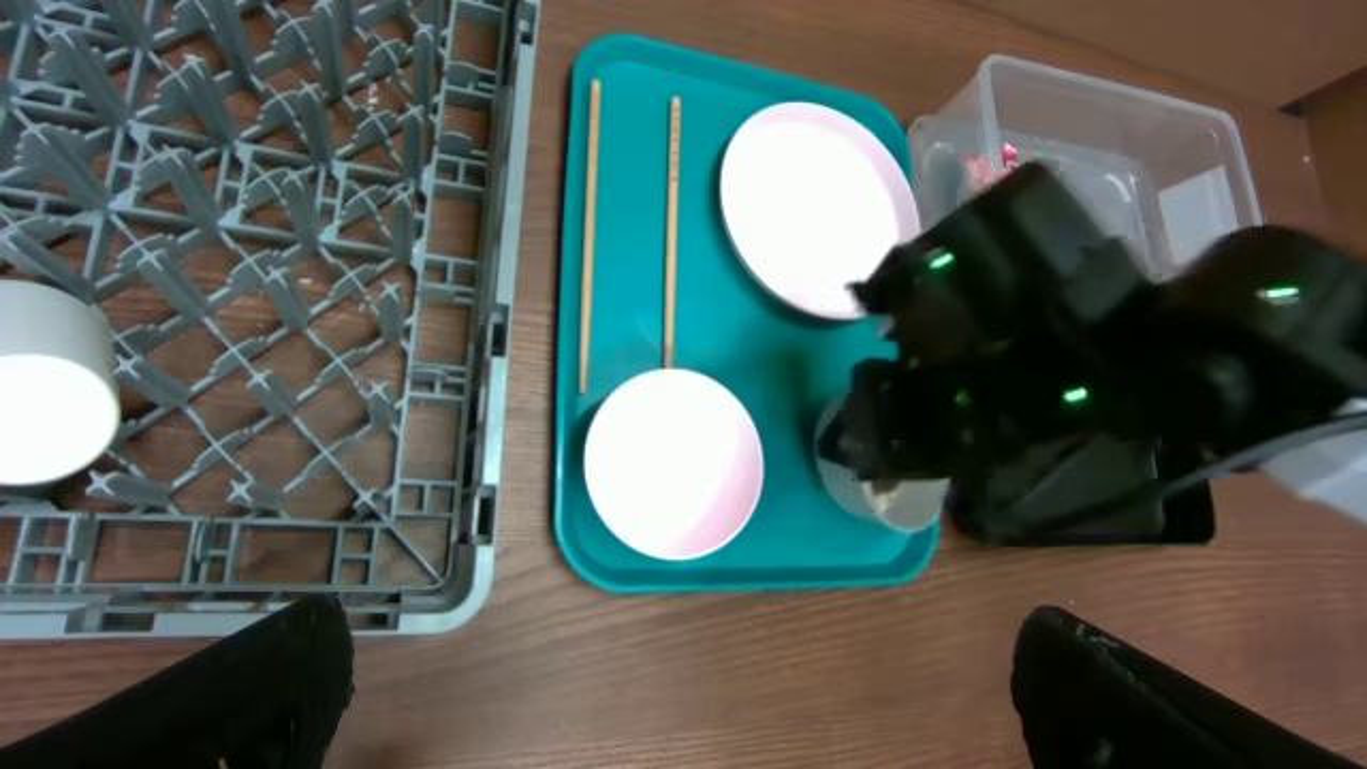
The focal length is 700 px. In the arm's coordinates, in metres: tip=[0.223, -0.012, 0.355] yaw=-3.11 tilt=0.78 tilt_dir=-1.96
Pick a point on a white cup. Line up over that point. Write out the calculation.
White cup: pixel (43, 385)
Spot straight below the gripper: (476, 574)
Offset right in the image ≈ -0.176 m
Offset up in the image ≈ 0.073 m
Image right, in the arm's axes = (cos(yaw), sin(yaw)) = (cos(-3.11), sin(-3.11)) = (-1.000, -0.032)
Image up, in the arm's axes = (-sin(yaw), cos(yaw)) = (0.032, -1.000)
Move = offset right × image right + offset up × image up = -0.176 × (-1.000, -0.032) + 0.073 × (0.032, -1.000) = (0.178, -0.067) m
Target = tip + move = (0.223, -0.012) + (0.178, -0.067) = (0.401, -0.079) m
Distance to move = √(0.178² + (-0.067)²) = 0.190 m
Lined up to begin with (within 0.02 m)? 0.190 ≥ 0.02, so no
